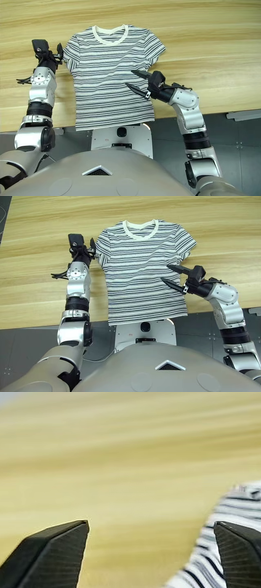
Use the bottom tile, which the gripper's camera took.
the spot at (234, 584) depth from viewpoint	7.2 centimetres
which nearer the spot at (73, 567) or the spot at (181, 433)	the spot at (73, 567)
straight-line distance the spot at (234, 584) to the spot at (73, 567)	6.0 centimetres
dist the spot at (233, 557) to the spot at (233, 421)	25.6 centimetres
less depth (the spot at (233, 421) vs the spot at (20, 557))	the spot at (20, 557)
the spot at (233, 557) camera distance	7.2 centimetres
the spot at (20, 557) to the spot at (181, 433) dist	25.4 centimetres
